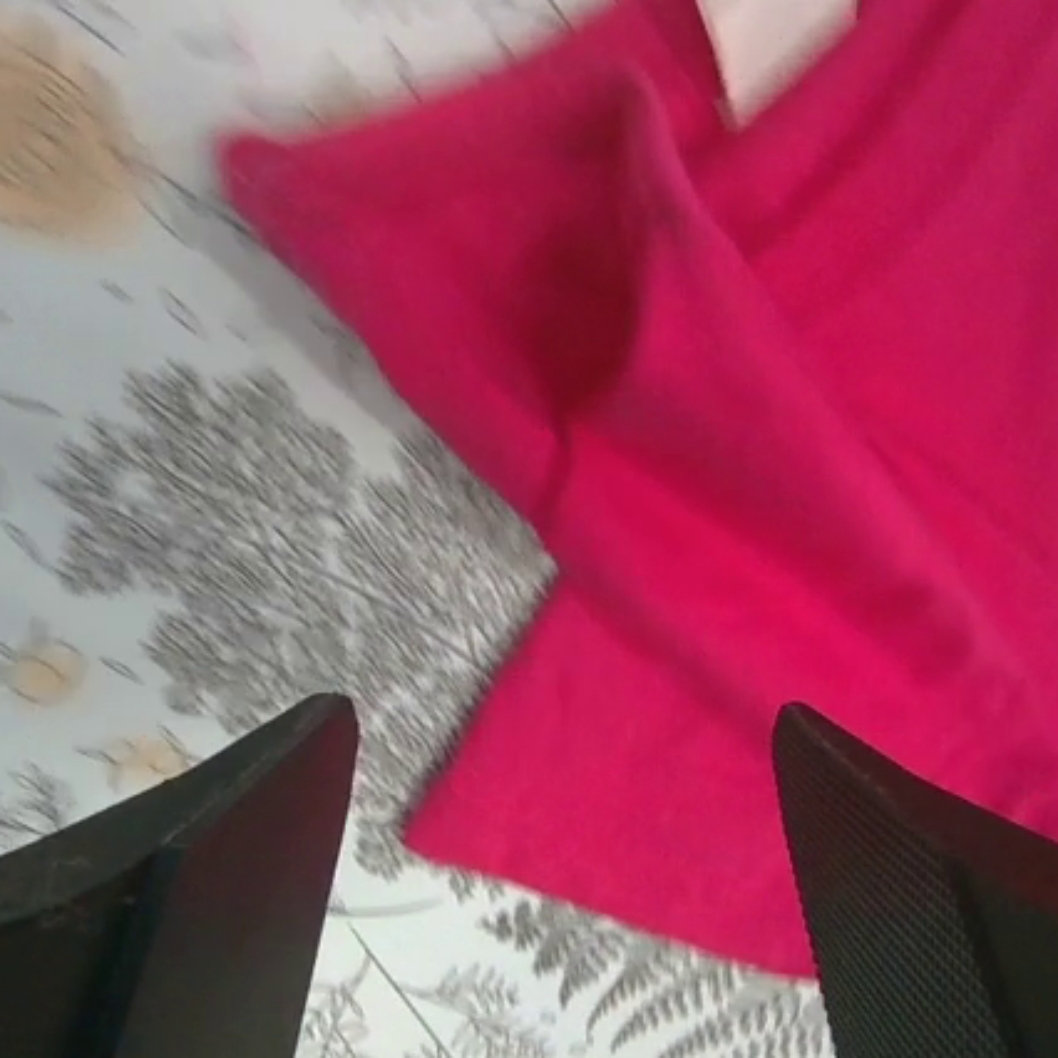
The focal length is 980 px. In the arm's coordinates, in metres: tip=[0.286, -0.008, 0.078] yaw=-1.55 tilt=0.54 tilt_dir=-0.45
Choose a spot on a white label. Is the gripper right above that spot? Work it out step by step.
White label: pixel (768, 43)
Where the gripper would land: (480, 577)
Error right in the picture ≈ 0.055 m
Error up in the picture ≈ 0.101 m
Picture right, in the arm's axes = (cos(yaw), sin(yaw)) = (cos(-1.55), sin(-1.55)) = (0.021, -1.000)
Picture up, in the arm's axes = (-sin(yaw), cos(yaw)) = (1.000, 0.021)
Move = error right * picture right + error up * picture up = 0.055 * (0.021, -1.000) + 0.101 * (1.000, 0.021) = (0.102, -0.053) m
Target = tip + move = (0.286, -0.008) + (0.102, -0.053) = (0.388, -0.061) m
Length of the move = sqrt(0.102^2 + (-0.053)^2) = 0.115 m
Lined up (within 0.02 m)? 0.115 >= 0.02, so no
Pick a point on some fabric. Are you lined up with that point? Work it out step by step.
Fabric: pixel (927, 408)
Where the gripper would land: (480, 577)
Error right in the picture ≈ 0.097 m
Error up in the picture ≈ 0.033 m
Picture right, in the arm's axes = (cos(yaw), sin(yaw)) = (cos(-1.55), sin(-1.55)) = (0.021, -1.000)
Picture up, in the arm's axes = (-sin(yaw), cos(yaw)) = (1.000, 0.021)
Move = error right * picture right + error up * picture up = 0.097 * (0.021, -1.000) + 0.033 * (1.000, 0.021) = (0.035, -0.096) m
Target = tip + move = (0.286, -0.008) + (0.035, -0.096) = (0.321, -0.104) m
Length of the move = sqrt(0.035^2 + (-0.096)^2) = 0.102 m
Lined up (within 0.02 m)? 0.102 >= 0.02, so no
